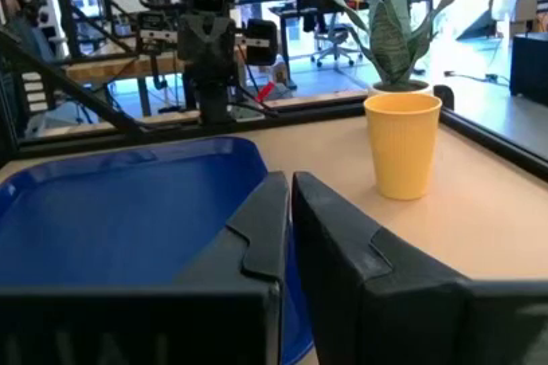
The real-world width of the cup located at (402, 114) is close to 6.9 cm.
